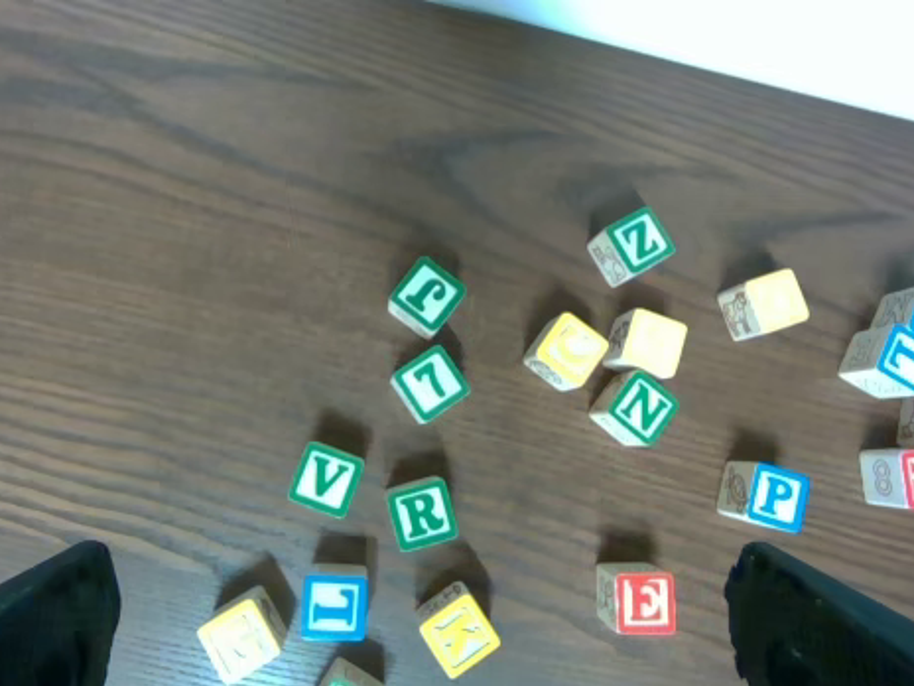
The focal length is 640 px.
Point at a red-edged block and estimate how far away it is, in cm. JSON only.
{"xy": [637, 608], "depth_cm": 32.0}
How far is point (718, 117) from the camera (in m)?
0.395
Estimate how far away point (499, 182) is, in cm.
37.9
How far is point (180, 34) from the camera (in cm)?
37.7
